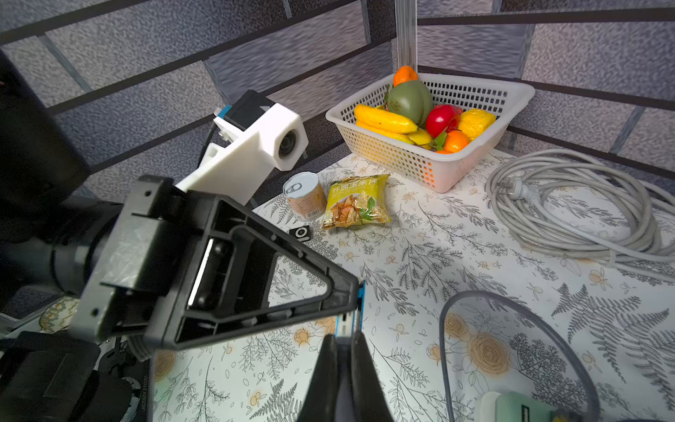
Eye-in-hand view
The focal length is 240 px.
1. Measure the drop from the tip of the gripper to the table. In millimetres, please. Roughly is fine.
223
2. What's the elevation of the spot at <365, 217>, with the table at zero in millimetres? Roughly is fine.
29
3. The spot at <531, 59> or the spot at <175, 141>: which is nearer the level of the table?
spot at <531, 59>
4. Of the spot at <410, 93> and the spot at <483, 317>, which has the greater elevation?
spot at <410, 93>
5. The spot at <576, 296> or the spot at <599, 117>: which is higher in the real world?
spot at <599, 117>
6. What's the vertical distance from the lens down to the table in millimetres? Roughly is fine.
323
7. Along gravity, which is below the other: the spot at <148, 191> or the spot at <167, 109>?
spot at <167, 109>
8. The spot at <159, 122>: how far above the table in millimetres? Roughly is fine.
209
